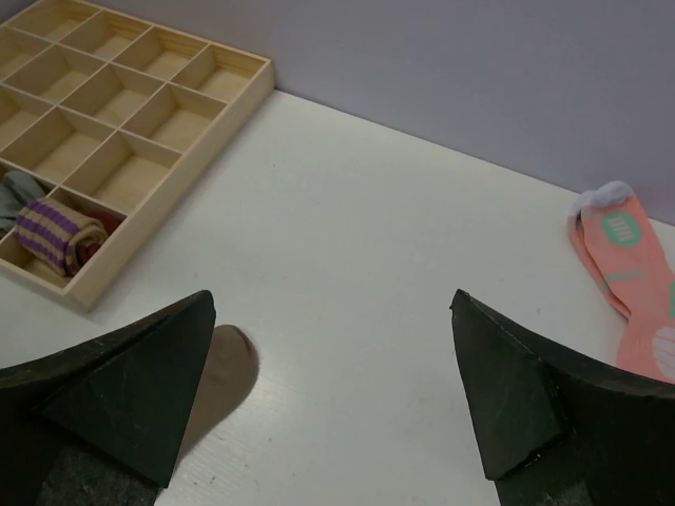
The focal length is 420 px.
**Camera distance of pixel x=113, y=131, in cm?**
56.9 centimeters

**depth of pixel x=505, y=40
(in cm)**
45.9 centimeters

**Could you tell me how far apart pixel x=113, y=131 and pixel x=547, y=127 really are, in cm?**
58.0 centimeters

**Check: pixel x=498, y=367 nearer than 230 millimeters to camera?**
yes

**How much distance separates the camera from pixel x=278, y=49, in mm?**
615 millimeters

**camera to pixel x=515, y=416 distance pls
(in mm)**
94 millimeters

